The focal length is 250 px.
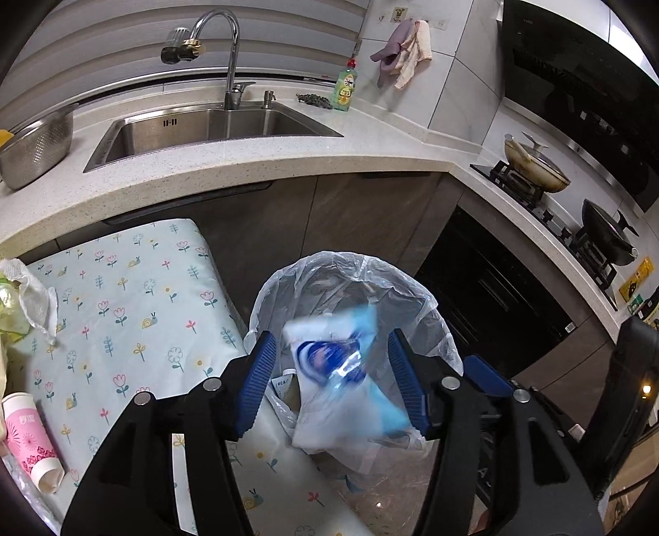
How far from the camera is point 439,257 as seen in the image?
0.887m

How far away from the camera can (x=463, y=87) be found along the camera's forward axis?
2.185 ft

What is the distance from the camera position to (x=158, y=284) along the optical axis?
0.242 meters

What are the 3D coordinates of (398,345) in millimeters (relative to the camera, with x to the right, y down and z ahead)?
(30, 34, 105)

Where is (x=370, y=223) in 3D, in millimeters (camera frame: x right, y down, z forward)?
(113, -127, 711)

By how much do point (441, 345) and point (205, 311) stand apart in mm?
280

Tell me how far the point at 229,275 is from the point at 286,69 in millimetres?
830

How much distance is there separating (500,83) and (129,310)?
1.478 m

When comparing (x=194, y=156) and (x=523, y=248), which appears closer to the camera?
(x=194, y=156)

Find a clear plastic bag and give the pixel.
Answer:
(363, 264)

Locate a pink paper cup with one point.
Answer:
(33, 441)

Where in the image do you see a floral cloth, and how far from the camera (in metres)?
(124, 309), 0.206 metres

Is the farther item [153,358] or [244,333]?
[244,333]

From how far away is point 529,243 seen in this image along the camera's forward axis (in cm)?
58.6

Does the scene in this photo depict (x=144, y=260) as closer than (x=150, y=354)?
No

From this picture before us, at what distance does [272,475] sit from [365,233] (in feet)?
2.172

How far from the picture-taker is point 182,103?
0.596m

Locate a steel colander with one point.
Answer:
(37, 149)

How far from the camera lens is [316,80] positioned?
0.869m

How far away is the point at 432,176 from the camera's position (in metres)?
0.730

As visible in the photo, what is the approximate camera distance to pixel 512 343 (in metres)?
0.704
